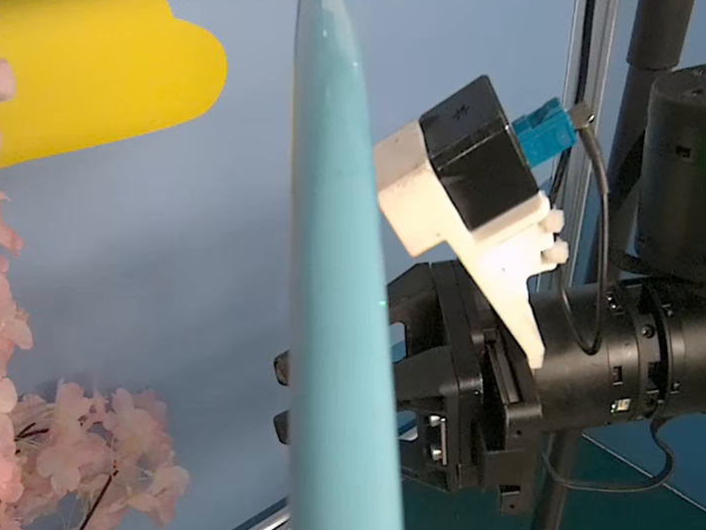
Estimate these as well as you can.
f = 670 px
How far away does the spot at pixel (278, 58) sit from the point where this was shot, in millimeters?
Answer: That's 566 mm.
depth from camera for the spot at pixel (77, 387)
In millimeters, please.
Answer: It's about 478 mm away.
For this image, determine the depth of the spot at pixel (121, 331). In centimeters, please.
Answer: I'd estimate 54.1 cm.
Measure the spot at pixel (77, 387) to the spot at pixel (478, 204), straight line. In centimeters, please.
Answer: The distance is about 37.3 cm.
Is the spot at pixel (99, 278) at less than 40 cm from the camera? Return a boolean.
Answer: false
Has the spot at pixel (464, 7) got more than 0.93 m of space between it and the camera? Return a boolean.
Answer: false
